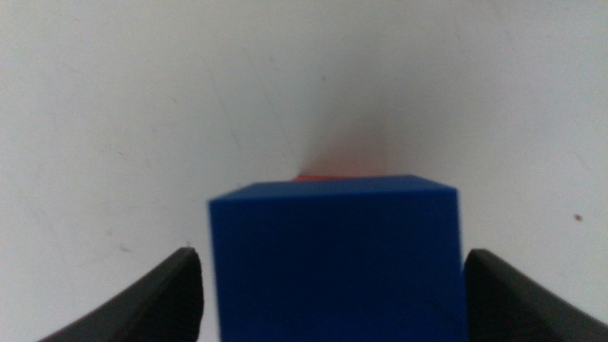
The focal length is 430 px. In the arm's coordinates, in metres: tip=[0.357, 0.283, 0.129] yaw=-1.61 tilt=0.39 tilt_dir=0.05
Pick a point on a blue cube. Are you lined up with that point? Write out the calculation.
Blue cube: pixel (338, 256)
Going straight down, the gripper lands at: (324, 289)
Gap right in the image ≈ 0.005 m
Gap up in the image ≈ 0.009 m
Image right, in the arm's axes = (cos(yaw), sin(yaw)) = (cos(-1.61), sin(-1.61)) = (-0.039, -0.999)
Image up, in the arm's axes = (-sin(yaw), cos(yaw)) = (0.999, -0.039)
Move = gap right × image right + gap up × image up = 0.005 × (-0.039, -0.999) + 0.009 × (0.999, -0.039) = (0.009, -0.005) m
New position = tip + move = (0.357, 0.283) + (0.009, -0.005) = (0.366, 0.278) m
Distance to move = √(0.009² + (-0.005)²) = 0.010 m
Lined up (within 0.02 m)? 0.010 < 0.02, so yes
